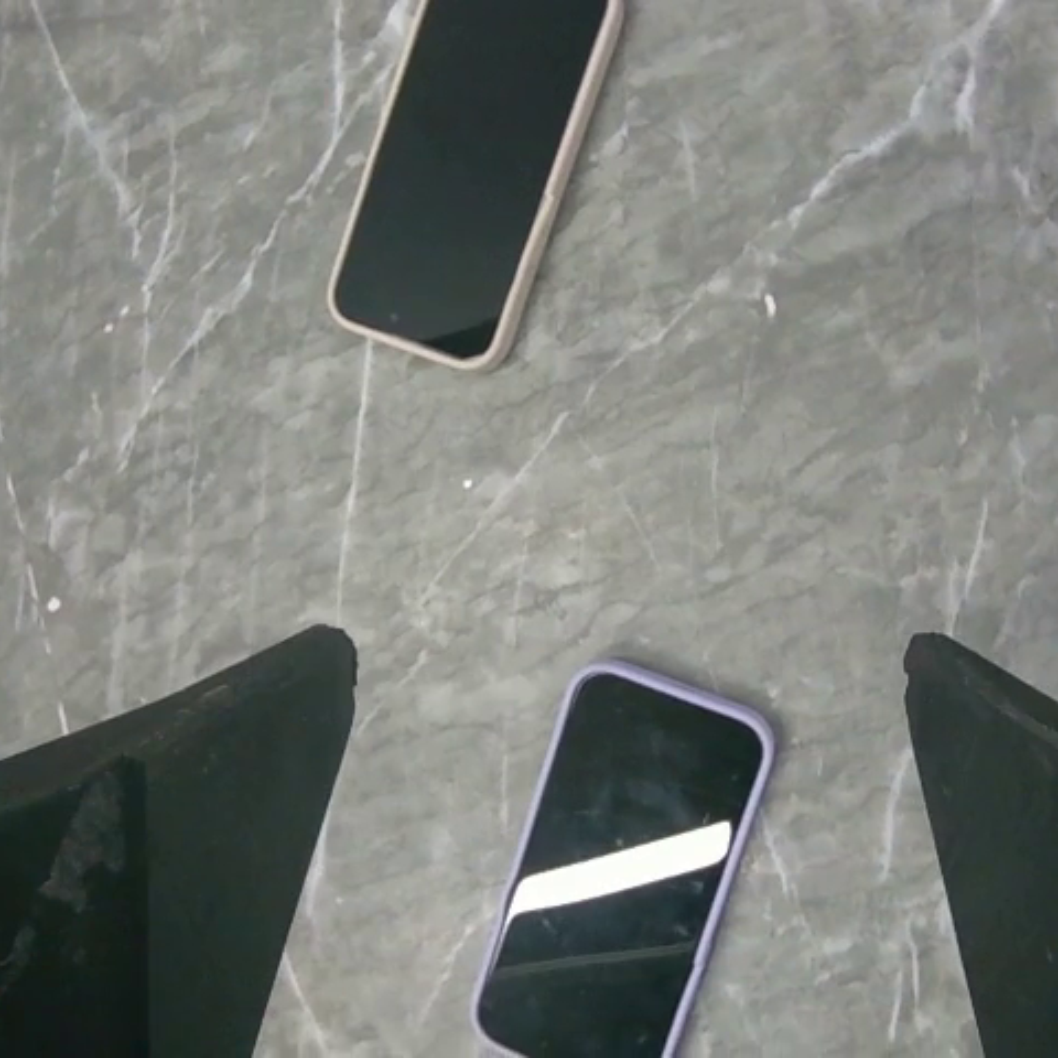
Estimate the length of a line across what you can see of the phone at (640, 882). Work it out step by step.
True span: about 7.5 cm
Edge pixels: (521, 842), (720, 909)
Span in pixels = sqrt((720 - 521)^2 + (909 - 842)^2) = 210 px
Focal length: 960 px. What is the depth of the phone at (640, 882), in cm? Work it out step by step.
Depth = focal length * true span / span in pixels = 960 * 7.5 / 210 = 34.3 cm
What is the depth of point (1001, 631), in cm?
31.7
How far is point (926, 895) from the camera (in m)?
0.323
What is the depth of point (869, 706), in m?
0.328
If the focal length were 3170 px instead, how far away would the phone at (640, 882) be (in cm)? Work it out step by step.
Depth = focal length * true span / span in pixels = 3170 * 7.5 / 210 = 113.2 cm
